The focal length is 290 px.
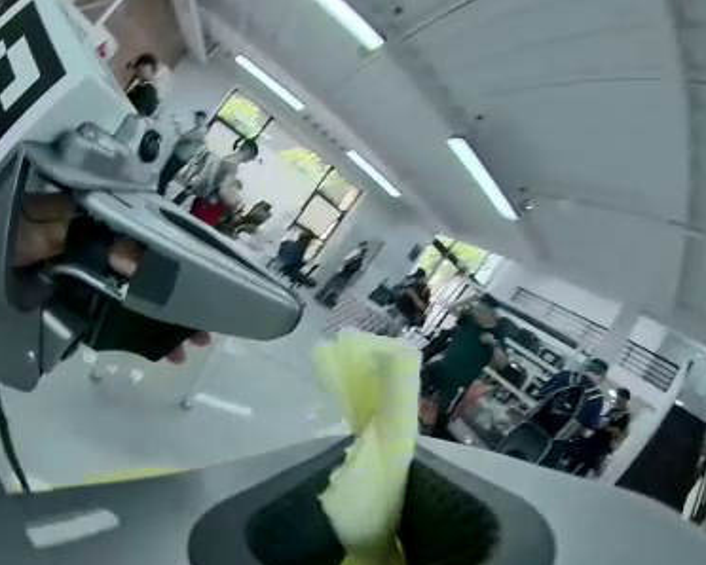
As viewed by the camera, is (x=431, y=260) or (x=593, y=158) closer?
(x=593, y=158)

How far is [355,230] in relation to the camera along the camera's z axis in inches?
210.64

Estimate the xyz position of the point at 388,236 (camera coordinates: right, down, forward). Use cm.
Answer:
(67.5, -91.1, 549.2)

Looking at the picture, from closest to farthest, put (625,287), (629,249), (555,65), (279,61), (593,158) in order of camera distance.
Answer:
(555,65)
(593,158)
(629,249)
(625,287)
(279,61)

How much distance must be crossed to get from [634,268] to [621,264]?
158 millimetres

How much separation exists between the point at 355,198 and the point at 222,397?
14.815ft

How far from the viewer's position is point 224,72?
422.4 centimetres

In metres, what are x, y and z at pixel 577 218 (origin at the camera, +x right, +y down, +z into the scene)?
(2.307, -0.690, 2.414)

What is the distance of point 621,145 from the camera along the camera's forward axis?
1.35 metres

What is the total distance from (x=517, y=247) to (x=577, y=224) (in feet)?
5.14

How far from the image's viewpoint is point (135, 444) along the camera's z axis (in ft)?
3.29

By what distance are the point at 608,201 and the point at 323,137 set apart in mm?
4549

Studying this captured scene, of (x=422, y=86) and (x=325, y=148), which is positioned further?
(x=325, y=148)

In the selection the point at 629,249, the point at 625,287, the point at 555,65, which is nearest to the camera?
the point at 555,65

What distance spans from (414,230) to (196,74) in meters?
4.92

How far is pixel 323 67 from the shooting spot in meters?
3.09

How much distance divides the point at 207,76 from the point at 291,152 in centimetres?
202.6

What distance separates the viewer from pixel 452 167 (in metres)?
3.39

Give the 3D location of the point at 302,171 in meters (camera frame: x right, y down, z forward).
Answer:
(-0.944, -2.047, 5.114)

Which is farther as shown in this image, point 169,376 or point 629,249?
point 629,249

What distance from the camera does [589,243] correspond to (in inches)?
101.86

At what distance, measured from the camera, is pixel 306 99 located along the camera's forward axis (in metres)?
3.69

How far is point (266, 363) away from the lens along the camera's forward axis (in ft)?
7.91
